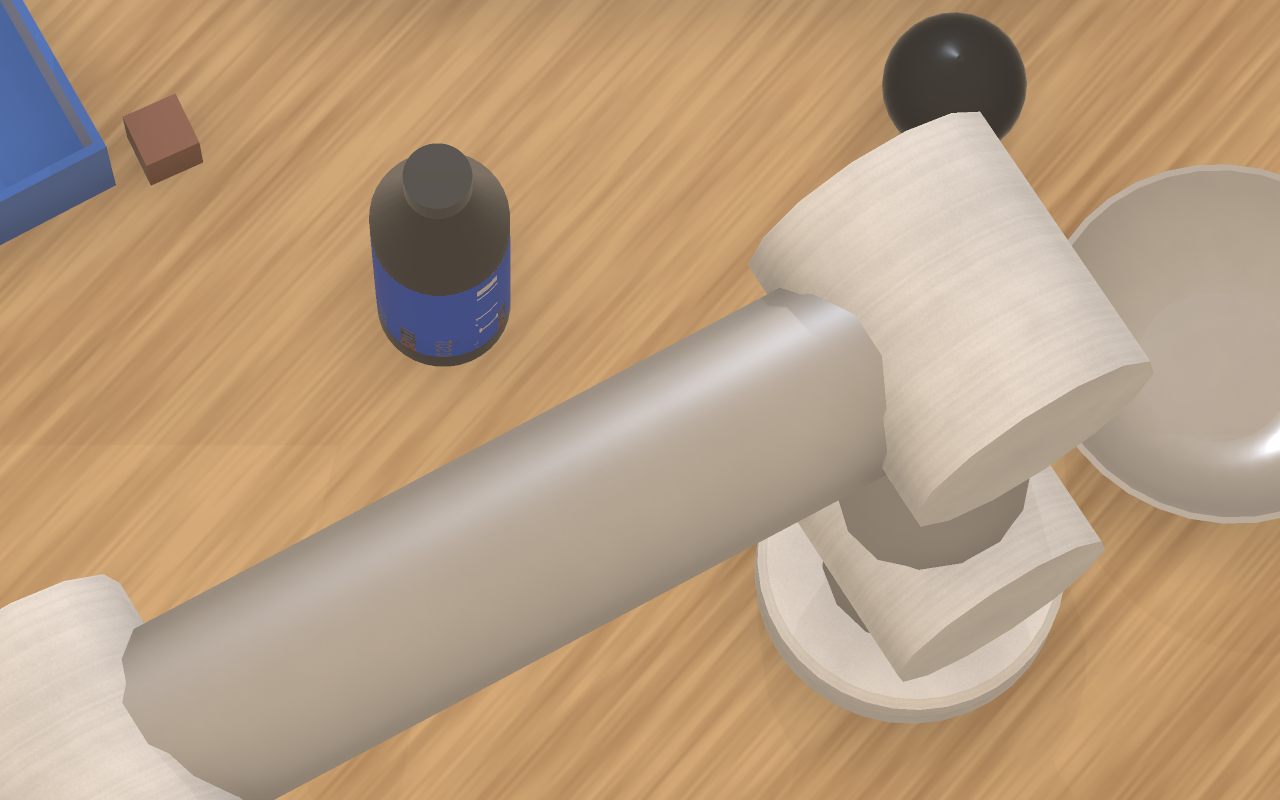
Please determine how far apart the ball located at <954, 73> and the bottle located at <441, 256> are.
about 27 cm

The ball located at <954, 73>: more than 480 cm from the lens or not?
no

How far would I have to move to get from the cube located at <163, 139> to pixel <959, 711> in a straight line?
about 45 cm

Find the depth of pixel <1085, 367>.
about 169 cm

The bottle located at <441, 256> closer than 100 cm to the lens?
no

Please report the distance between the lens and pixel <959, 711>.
about 211 cm

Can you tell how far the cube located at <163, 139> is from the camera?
about 217 cm

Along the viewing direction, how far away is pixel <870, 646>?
about 209 cm

